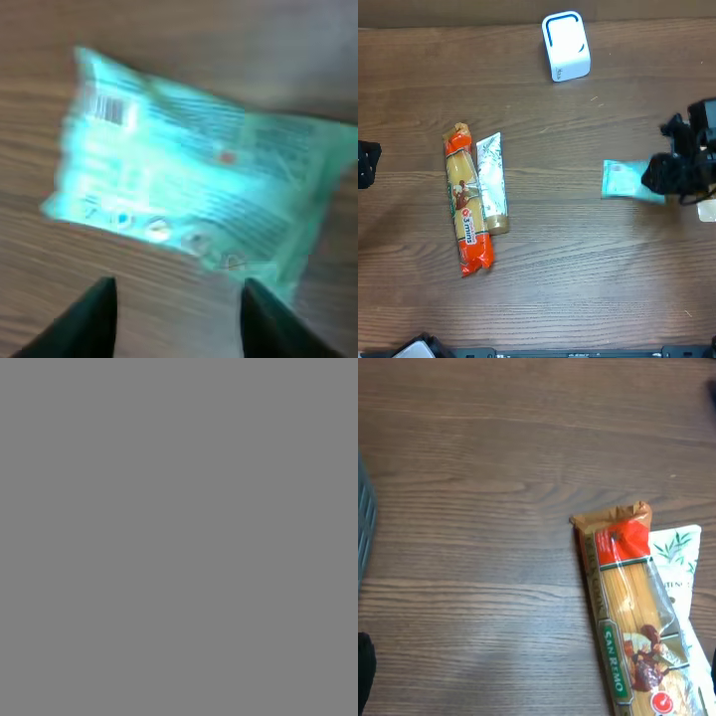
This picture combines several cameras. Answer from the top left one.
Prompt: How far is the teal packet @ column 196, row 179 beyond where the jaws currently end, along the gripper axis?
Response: 69 millimeters.

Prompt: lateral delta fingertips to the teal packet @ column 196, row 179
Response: 8 millimeters to the right.

